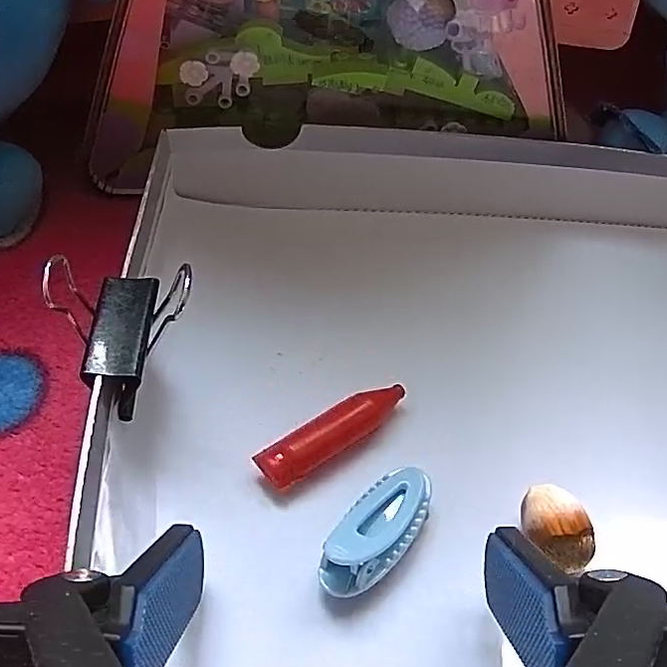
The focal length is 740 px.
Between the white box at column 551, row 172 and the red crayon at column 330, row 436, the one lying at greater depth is the white box.
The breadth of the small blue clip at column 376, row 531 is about 1.7cm.
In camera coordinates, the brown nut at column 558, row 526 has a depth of 17.4cm.
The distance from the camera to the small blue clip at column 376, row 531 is 17.7cm.
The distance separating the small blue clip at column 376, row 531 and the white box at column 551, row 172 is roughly 15.0cm.
